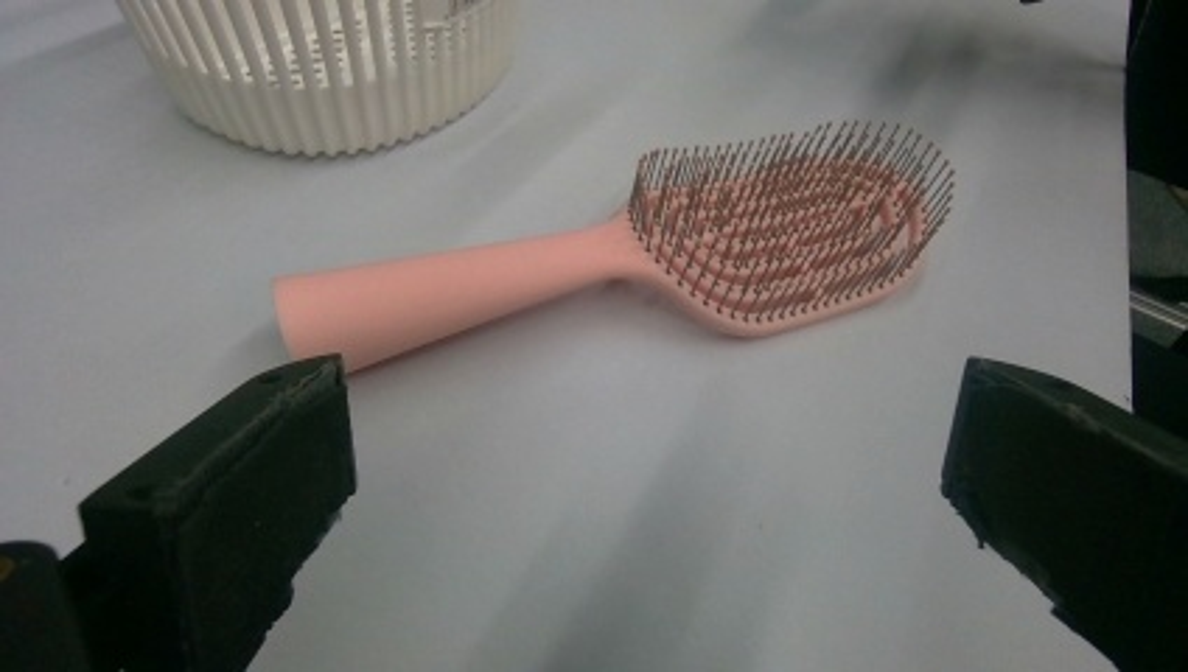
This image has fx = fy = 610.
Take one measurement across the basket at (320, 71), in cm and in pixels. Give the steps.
Actual size ≈ 12.4 cm
Opposite edges: (161, 78), (500, 78)
Size in pixels = 500 − 161 = 339 px
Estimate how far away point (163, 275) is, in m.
0.19
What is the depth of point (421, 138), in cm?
24.8
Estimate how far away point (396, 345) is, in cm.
17.0
